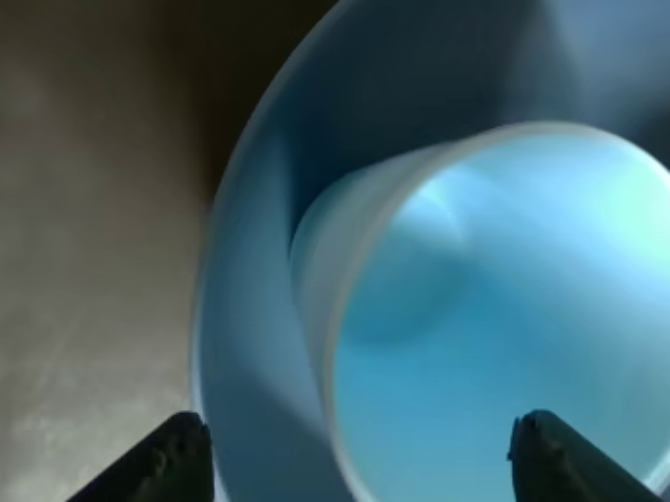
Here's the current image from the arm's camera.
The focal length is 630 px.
depth separation the surface at (x=277, y=164) to the surface at (x=261, y=12) (centimetres) = 2.5
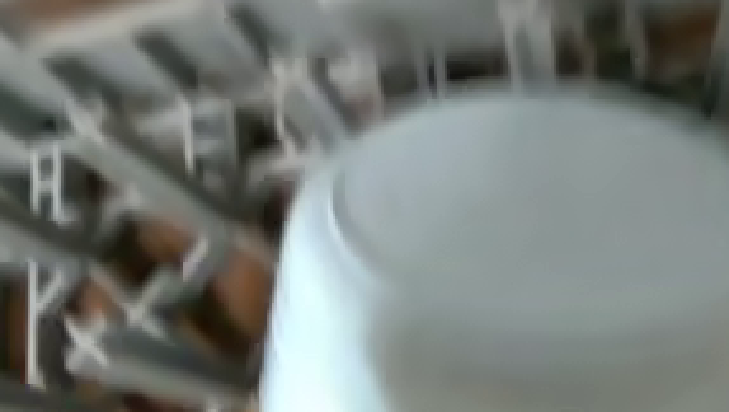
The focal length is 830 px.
depth separation the surface at (x=346, y=375) to the surface at (x=595, y=24) (centimetres) = 12.2
